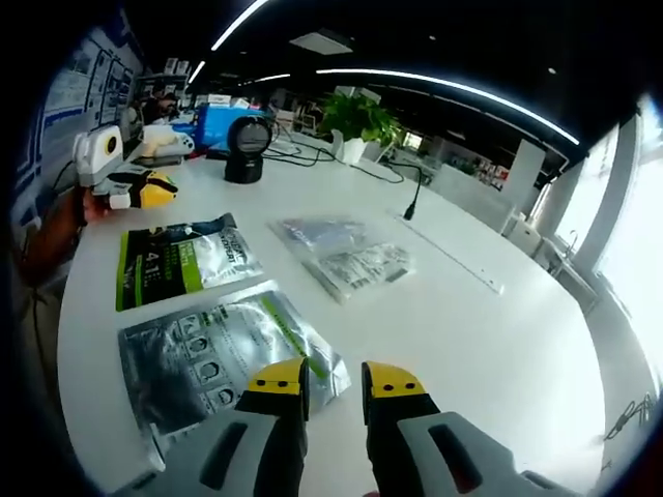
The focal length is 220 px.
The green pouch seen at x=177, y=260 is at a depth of 6.8in.
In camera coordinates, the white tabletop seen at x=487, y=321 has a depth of 9.6in.
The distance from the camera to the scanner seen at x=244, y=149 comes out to 13.9in.
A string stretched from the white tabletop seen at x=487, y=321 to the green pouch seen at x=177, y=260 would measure 14.9in.
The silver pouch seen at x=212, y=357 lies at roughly 4.7in from the camera.
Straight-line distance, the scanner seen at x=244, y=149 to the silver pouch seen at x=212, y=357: 14.6in.
